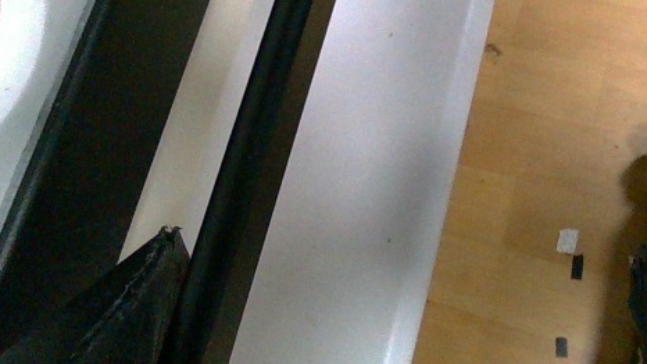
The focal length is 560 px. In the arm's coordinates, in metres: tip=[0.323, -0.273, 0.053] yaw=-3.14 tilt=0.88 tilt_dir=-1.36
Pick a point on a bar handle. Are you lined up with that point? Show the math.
Bar handle: at (267, 127)
Spot straight below the gripper: (473, 303)
Gap right in the picture ≈ -0.021 m
Gap up in the picture ≈ 0.018 m
Picture right, in the arm's axes = (cos(yaw), sin(yaw)) = (cos(-3.14), sin(-3.14)) = (-1.000, -0.002)
Picture up, in the arm's axes = (-sin(yaw), cos(yaw)) = (0.002, -1.000)
Move = gap right · picture right + gap up · picture up = -0.021 · (-1.000, -0.002) + 0.018 · (0.002, -1.000) = (0.021, -0.018) m
Target = tip + move = (0.323, -0.273) + (0.021, -0.018) = (0.344, -0.291) m
Length of the move = √(0.021² + (-0.018)²) = 0.028 m
Lined up (within 0.02 m)? 0.028 ≥ 0.02, so no
